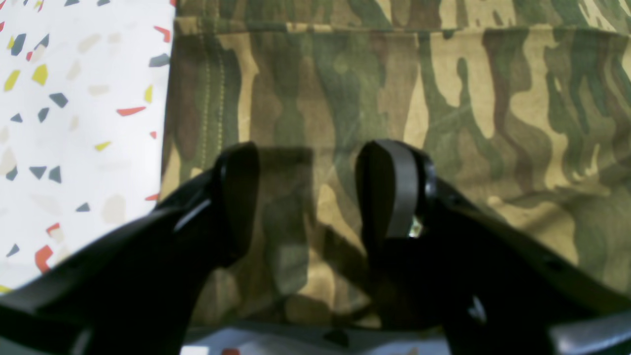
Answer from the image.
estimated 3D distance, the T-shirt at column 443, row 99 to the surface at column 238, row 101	10.2 centimetres
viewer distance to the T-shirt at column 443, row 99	13.2 centimetres
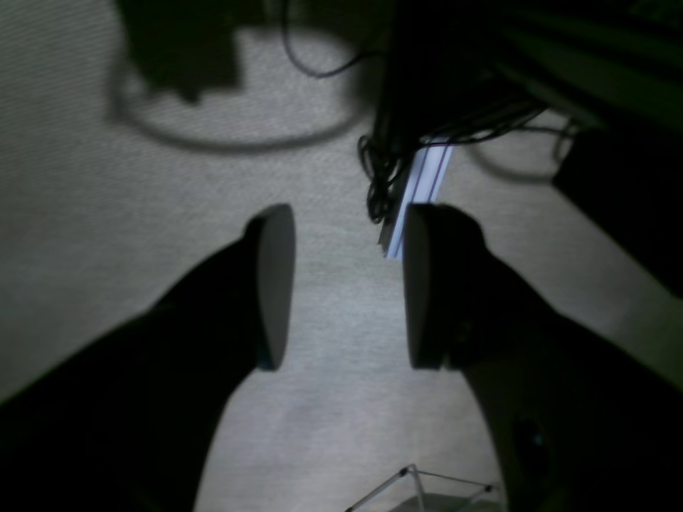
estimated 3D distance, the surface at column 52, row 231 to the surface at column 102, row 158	13.4 centimetres
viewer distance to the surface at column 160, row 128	44.7 centimetres
